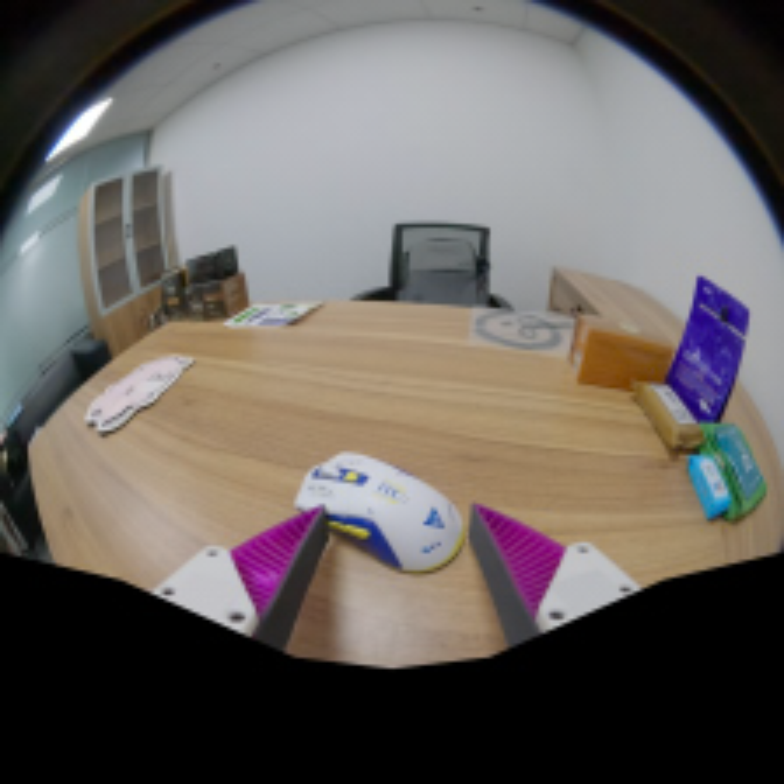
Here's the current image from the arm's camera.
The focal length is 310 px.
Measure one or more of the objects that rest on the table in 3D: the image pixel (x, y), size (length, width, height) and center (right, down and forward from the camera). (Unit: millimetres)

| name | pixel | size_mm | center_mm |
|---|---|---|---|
| white computer mouse | [400, 519] | [109, 50, 44] | [-9, 79, 186] |

